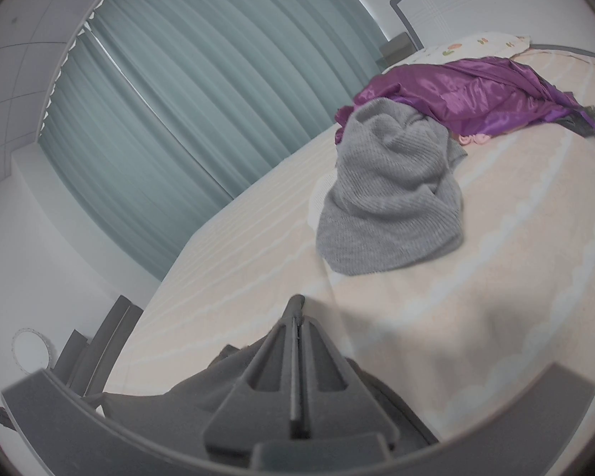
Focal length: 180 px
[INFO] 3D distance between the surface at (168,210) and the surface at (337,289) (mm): 1898
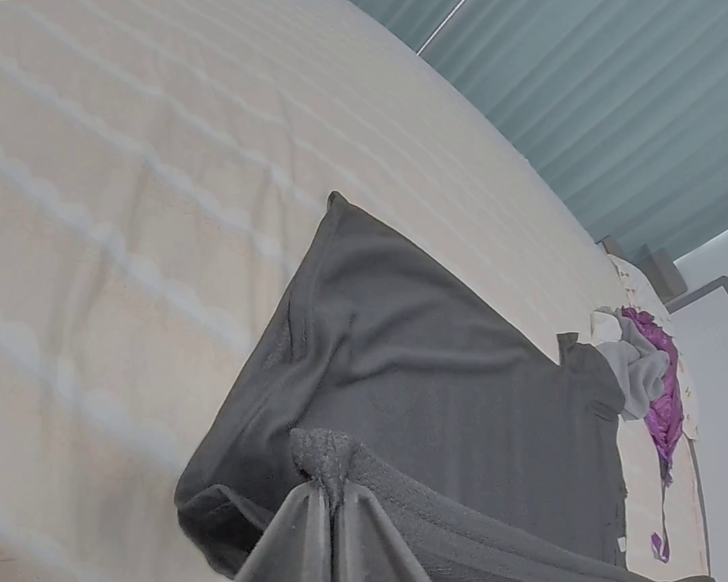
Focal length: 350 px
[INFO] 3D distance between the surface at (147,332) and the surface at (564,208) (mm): 1478
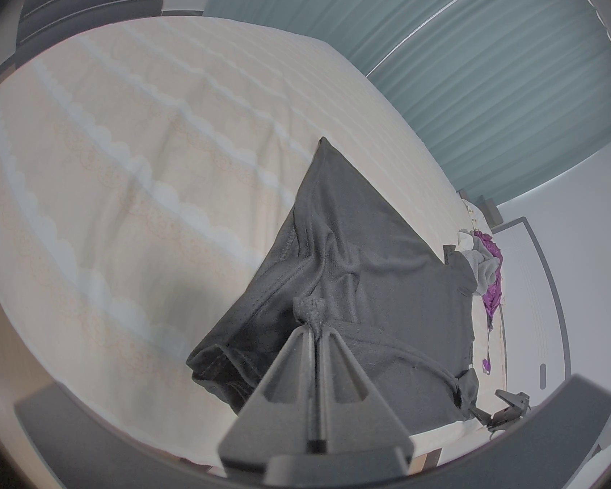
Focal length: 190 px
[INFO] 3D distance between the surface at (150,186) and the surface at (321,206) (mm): 158
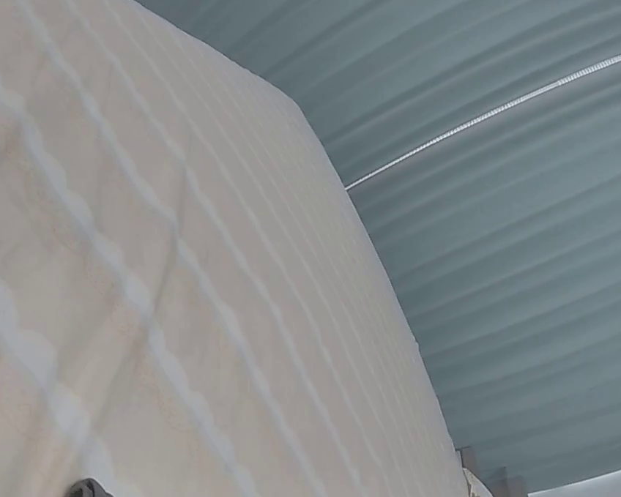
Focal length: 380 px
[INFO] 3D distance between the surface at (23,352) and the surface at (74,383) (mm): 27
